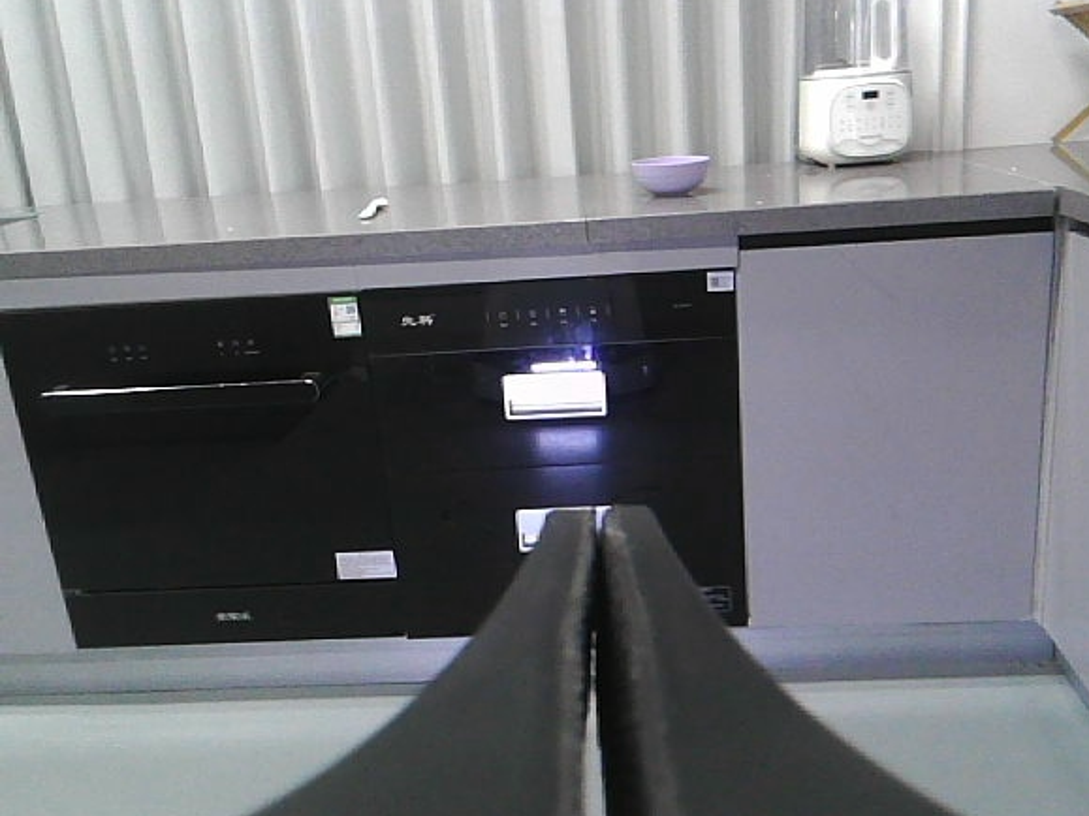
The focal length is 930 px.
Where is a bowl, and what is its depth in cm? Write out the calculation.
Position in the image: (670, 175)
Endpoints: (634, 175), (704, 175)
Span in the image = 704 - 634 = 70 px
Actual span ≈ 11.4 cm
Depth = focal length * actual span / span in the image = 930 * 11.4 / 70 = 151.5 cm
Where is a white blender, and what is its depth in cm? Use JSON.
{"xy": [854, 79], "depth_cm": 172.2}
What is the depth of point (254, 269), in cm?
143.8
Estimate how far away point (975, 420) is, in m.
1.490
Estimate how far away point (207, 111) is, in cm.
201.8
